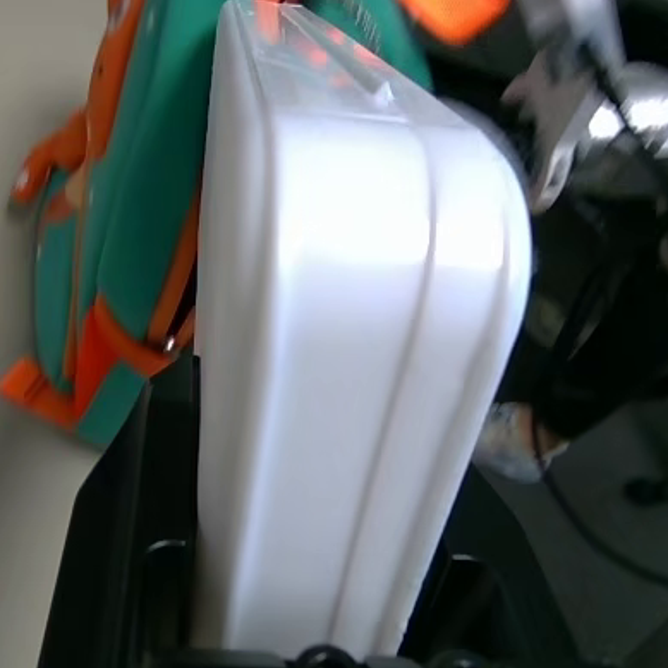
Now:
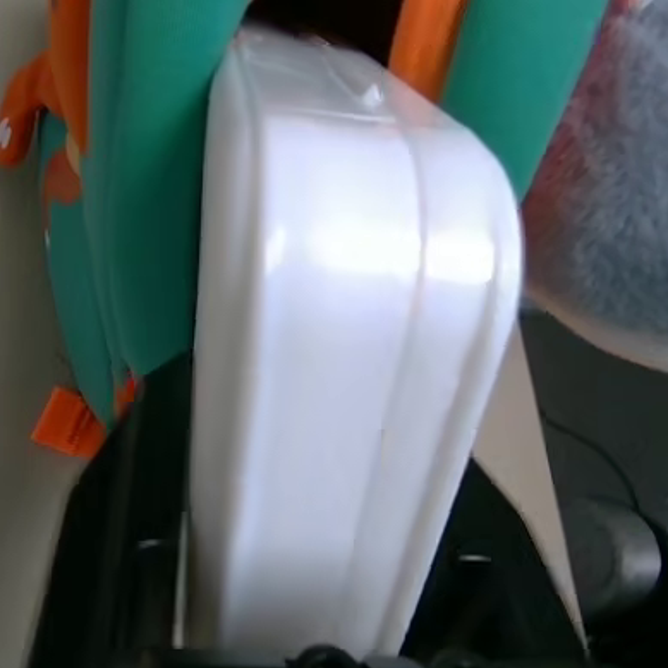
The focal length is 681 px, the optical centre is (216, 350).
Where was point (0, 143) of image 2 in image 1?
[19, 186]
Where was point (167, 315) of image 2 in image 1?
[89, 223]
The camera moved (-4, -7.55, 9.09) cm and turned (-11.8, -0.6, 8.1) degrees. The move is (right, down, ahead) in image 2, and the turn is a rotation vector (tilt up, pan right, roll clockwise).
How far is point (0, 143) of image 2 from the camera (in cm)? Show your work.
In image 1: (19, 186)
Lens distortion: small
With the camera's turn undone = (19, 186) rotated by (11.8, 0.6, -8.1) degrees = (-20, 61)
Disparity in y = 61 − 143 = -82 px
Pixels from centre = 61 − 350 = -289 px
Depth = (focal length × move down − pixels from centre × move ahead) ÷ disparity = (681 × (-7.55) − (-289) × 9.09) ÷ (-82) = (-5141.55 − (-2627.01)) ÷ (-82) = -2514.54 ÷ (-82) = 30.7 cm
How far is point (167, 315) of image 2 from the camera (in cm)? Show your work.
In image 1: (89, 223)
Lens distortion: small
With the camera's turn undone = (89, 223) rotated by (11.8, 0.6, -8.1) degrees = (61, 91)
Disparity in y = 91 − 315 = -224 px
Pixels from centre = 91 − 350 = -259 px
Depth = (focal length × move down − pixels from centre × move ahead) ÷ disparity = (681 × (-7.55) − (-259) × 9.09) ÷ (-224) = (-5141.55 − (-2354.31)) ÷ (-224) = -2787.24 ÷ (-224) = 12.4 cm
